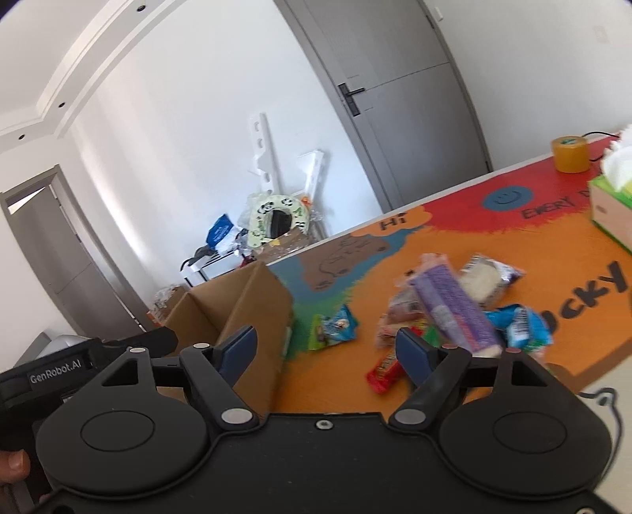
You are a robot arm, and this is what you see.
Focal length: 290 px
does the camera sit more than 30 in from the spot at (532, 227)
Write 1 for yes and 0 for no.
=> 0
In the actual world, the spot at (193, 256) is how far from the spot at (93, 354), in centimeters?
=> 247.2 cm
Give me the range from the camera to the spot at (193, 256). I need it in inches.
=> 93.4 in
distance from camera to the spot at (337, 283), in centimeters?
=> 46.0 cm
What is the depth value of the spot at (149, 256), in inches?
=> 95.5 in
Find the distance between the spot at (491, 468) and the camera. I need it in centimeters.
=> 3.7 cm
